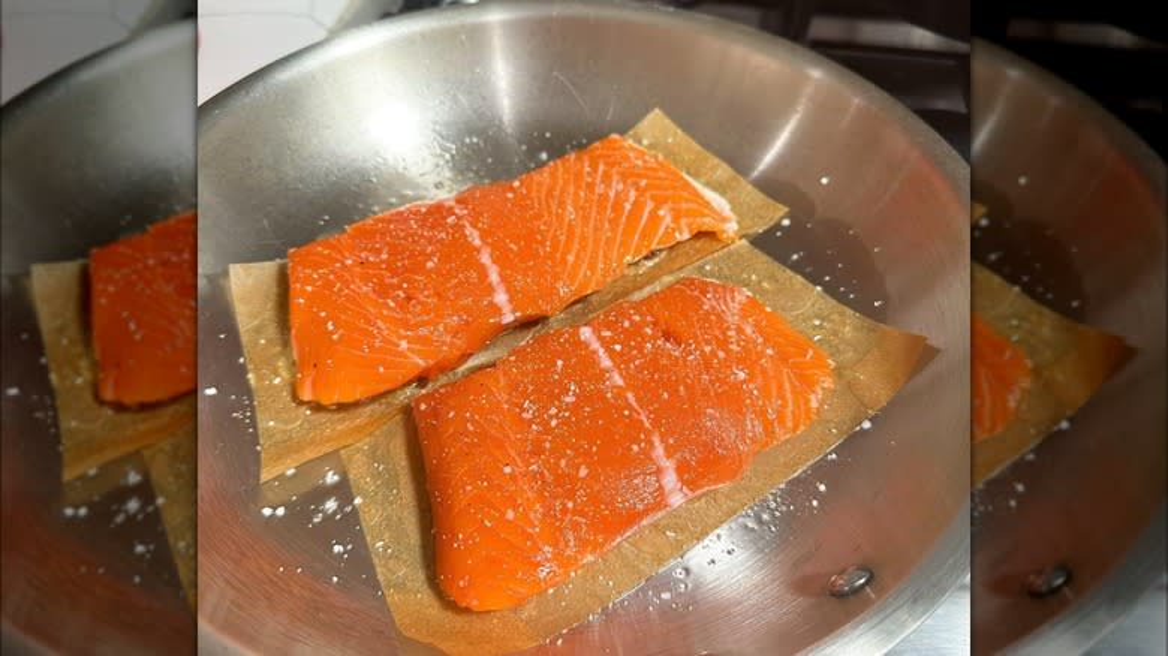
- est. length of the brown parchment paper square seen at (358, 420): 6.5 in
- max dimension of the raw salmon fillet seen at (481, 267): 5.3 in
